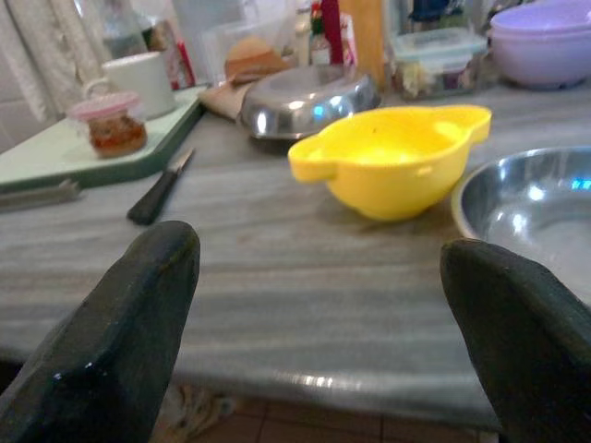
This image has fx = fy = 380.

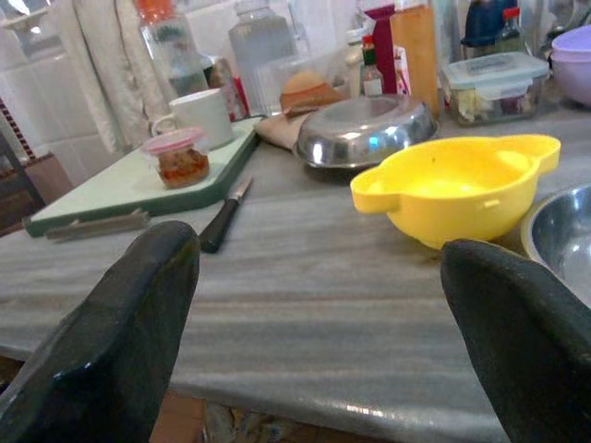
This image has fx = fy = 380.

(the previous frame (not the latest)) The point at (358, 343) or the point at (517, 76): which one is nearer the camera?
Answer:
point at (358, 343)
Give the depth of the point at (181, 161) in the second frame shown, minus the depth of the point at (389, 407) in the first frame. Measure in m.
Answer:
0.289
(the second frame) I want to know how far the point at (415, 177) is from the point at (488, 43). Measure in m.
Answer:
0.431
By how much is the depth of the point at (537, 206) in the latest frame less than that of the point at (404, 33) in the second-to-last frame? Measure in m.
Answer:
0.424
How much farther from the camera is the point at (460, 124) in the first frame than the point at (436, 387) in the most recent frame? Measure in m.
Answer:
0.087
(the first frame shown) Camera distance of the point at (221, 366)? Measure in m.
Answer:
0.190
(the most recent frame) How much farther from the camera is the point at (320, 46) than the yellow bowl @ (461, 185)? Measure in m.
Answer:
0.472
